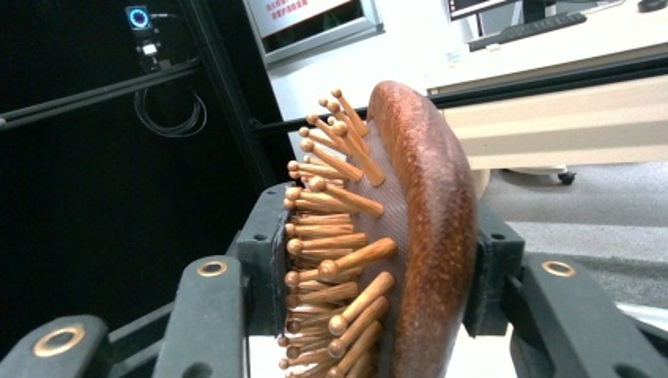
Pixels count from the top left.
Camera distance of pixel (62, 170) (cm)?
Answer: Pixel (62, 170) lies at roughly 107.3 cm from the camera.
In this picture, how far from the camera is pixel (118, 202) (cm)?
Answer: The distance between the lens and pixel (118, 202) is 120.3 cm.
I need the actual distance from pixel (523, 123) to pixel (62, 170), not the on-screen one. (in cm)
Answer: As the crow flies, pixel (523, 123) to pixel (62, 170) is 152.4 cm.
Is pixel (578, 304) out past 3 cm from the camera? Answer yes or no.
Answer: Yes.
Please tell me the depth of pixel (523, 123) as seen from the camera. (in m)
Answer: Pixel (523, 123) appears at a camera distance of 1.171 m.
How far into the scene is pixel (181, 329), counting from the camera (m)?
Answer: Pixel (181, 329) sits 0.057 m from the camera.
